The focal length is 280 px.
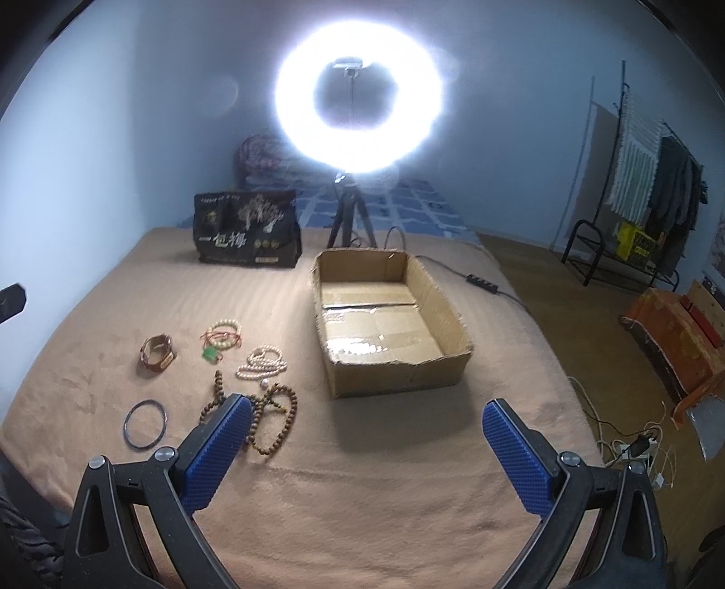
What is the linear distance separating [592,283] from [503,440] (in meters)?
2.139

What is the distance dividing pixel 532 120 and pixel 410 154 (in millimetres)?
932

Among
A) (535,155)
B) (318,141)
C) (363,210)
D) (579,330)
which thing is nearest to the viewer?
(318,141)

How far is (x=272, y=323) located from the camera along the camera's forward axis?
1.327 feet

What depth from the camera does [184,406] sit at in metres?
0.273

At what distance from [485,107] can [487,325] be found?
1.683 m

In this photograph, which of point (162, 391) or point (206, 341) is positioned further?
point (206, 341)

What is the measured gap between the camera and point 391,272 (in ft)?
1.680

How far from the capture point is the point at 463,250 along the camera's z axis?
0.695m

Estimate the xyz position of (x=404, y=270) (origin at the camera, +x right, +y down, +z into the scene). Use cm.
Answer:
(7.4, -8.4, 51.2)

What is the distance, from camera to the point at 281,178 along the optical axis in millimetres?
1152

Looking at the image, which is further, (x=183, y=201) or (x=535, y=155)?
(x=535, y=155)

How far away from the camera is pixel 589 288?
142.7cm

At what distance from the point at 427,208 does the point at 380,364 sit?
94.2cm

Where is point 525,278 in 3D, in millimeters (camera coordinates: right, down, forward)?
(922, -208, 1398)

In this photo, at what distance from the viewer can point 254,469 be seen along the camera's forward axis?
0.233m

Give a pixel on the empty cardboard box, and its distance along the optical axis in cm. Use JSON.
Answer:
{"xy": [447, 313], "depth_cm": 37.8}

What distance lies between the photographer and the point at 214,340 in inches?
14.24
